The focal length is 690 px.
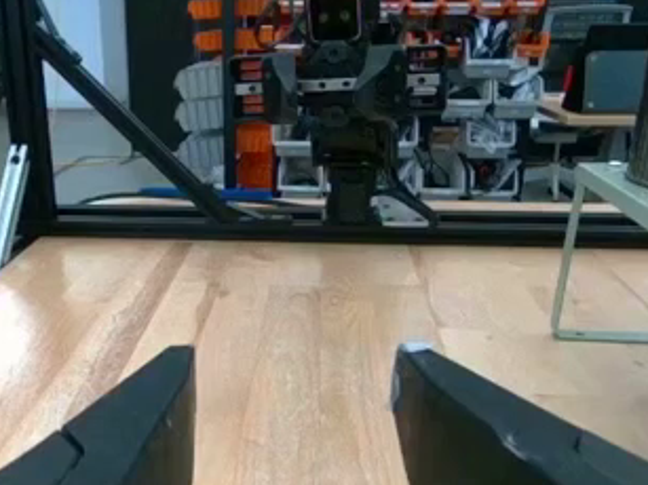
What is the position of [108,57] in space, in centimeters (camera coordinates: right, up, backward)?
(-150.8, 129.0, -463.1)

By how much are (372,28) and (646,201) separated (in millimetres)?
275

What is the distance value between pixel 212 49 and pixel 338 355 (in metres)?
2.528

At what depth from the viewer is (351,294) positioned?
24.69 inches

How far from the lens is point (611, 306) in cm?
62.0

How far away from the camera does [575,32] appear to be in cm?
237.8

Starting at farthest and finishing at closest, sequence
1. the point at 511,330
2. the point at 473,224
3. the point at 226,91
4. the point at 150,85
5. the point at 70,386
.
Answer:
the point at 150,85
the point at 226,91
the point at 473,224
the point at 511,330
the point at 70,386

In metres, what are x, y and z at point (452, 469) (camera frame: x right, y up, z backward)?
(0.015, -0.028, -0.087)

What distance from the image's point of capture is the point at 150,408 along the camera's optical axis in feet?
0.257

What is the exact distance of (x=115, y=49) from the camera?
4604 millimetres

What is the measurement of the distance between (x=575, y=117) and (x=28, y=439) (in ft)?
7.019

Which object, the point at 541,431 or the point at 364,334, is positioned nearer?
the point at 541,431

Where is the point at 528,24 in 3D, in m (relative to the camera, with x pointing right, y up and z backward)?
(0.644, 0.701, -2.325)

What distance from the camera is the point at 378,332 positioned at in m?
0.556

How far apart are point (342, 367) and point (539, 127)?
7.441 ft

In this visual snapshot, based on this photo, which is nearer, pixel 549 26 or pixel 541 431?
pixel 541 431

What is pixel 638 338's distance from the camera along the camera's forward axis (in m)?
0.561

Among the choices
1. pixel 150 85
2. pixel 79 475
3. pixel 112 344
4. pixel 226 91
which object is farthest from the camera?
pixel 150 85

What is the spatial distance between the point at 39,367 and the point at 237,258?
27.6cm

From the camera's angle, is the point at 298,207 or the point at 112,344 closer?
the point at 112,344

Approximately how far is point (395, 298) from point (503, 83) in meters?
1.855

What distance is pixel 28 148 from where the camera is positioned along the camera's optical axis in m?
0.722

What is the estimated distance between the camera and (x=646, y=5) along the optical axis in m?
3.886
